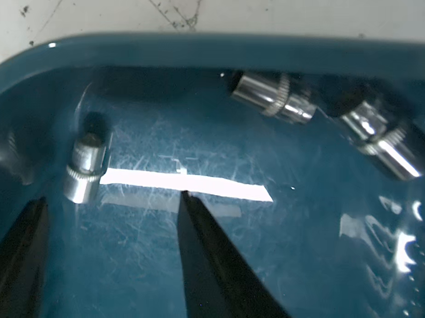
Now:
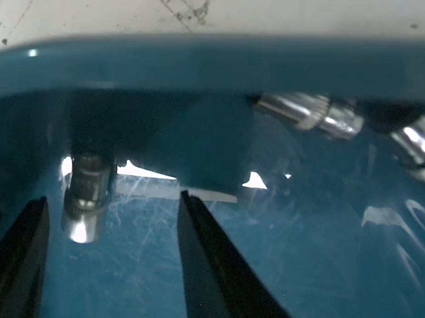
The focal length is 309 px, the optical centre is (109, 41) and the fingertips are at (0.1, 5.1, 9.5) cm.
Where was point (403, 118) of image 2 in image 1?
[349, 104]
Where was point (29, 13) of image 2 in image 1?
[52, 20]
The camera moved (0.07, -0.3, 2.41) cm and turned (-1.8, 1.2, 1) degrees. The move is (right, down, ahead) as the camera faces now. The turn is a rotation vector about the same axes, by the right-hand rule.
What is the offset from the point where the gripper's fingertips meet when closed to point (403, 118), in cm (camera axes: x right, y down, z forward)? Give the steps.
Match in image 1: (349, 104)
Lens distortion: small
Corrected for the turn = (349, 104) rotated by (1.8, -1.2, -1) degrees = (338, 89)
Shift in x = 338 - 403 = -65 px
Pixels from centre = 338 - 109 = 229 px
Depth = (focal length · move right - pixels from centre · move ahead) / shift = (309 · 0.07 - 229 · 2.41) / (-65) = (21.63 - 551.89) / (-65) = -530.26 / (-65) = 8.2 cm
Right of the camera = (x - centre x) · depth / focal length = (403 - 109) · 8.2 / 309 = 7.8 cm
Down from the camera = (y - centre y) · depth / focal length = (118 - 41) · 8.2 / 309 = 2.0 cm
Offset = (right, down, depth) - fingertips = (7.8, 2.0, 8.2) - (0.1, 5.1, 9.5) = (7.7, -3.1, -1.3) cm
If I closed now, would that point be between the fingertips? no
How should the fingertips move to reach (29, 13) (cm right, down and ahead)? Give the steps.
Match in image 1: (52, 20)
Lens distortion: small
Corrected for the turn = (52, 20) rotated by (1.8, -1.2, -1) degrees = (45, 11)
Shift in x = 45 - 29 = 16 px
Pixels from centre = 45 - 109 = -64 px
Depth = (focal length · move right - pixels from centre · move ahead) / shift = (309 · 0.07 - (-64) · 2.41) / 16 = (21.63 - (-154.24)) / 16 = 175.87 / 16 = 11.0 cm
Right of the camera = (x - centre x) · depth / focal length = (29 - 109) · 11.0 / 309 = -2.8 cm
Down from the camera = (y - centre y) · depth / focal length = (13 - 41) · 11.0 / 309 = -1.0 cm
Offset = (right, down, depth) - fingertips = (-2.8, -1.0, 11.0) - (0.1, 5.1, 9.5) = (-2.9, -6.1, 1.5) cm
If I closed now, would that point be between the fingertips? no
